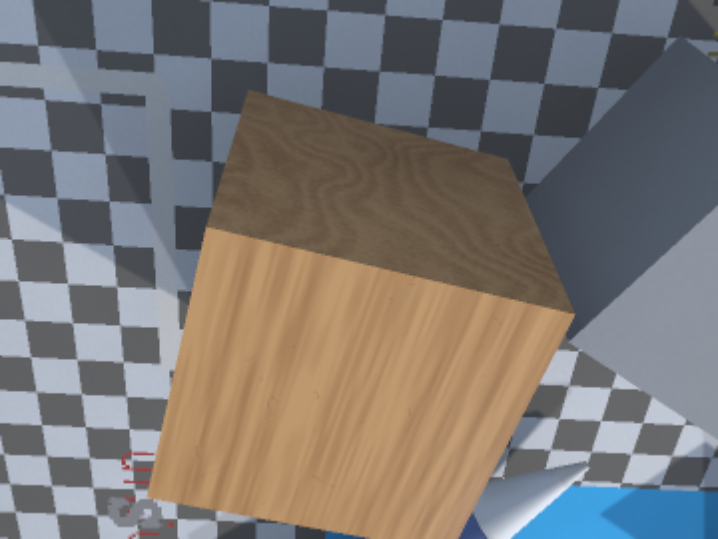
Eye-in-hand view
When you look at this photo, can you tell me which of the two, point (511, 30) or point (184, 352), is positioned farther away from the camera that took it?

point (511, 30)

Please report the distance between the lens and point (609, 334). Measure in mm.

102

From this vantage point, how far off is point (92, 358)? Measure in mm.

150

Give me the depth of point (393, 184). Measure in mm.

108

Estimate depth: point (647, 108). Measure in mm.

115

Roughly how far is point (393, 184) from point (92, 358) in the actual scene? Measure in mm.

75

Estimate the true distance between point (511, 30) and point (184, 352). Measure in mm.

68

